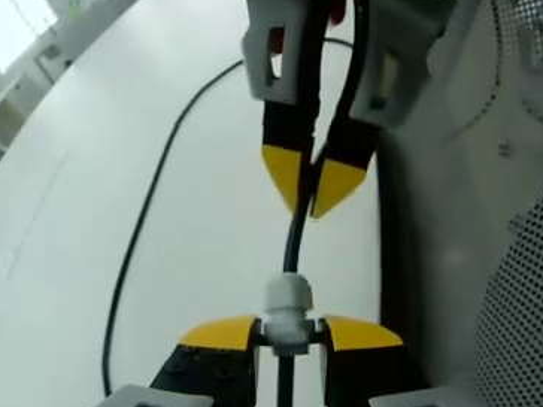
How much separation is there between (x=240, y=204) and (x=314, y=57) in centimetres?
19.6

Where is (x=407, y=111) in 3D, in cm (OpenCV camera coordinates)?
(5.4, -3.6, 11.3)

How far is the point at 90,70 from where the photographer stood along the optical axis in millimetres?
844

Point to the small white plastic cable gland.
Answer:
(290, 307)

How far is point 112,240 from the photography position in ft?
1.115

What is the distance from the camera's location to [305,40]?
0.114 metres

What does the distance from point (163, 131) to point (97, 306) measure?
10.05 inches

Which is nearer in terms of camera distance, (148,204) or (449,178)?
(449,178)

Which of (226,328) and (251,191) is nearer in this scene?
(226,328)

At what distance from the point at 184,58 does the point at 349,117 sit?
544 millimetres

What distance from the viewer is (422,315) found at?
7.51 inches

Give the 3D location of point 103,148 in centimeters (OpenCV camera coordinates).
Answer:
(-28.6, -8.8, 47.7)

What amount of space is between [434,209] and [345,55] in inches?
10.09

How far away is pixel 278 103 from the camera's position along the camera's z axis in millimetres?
134

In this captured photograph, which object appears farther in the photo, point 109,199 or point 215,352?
point 109,199

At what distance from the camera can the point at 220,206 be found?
12.18 inches

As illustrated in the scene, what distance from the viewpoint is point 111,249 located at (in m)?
0.333

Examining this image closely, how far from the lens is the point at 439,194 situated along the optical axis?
23.2 centimetres
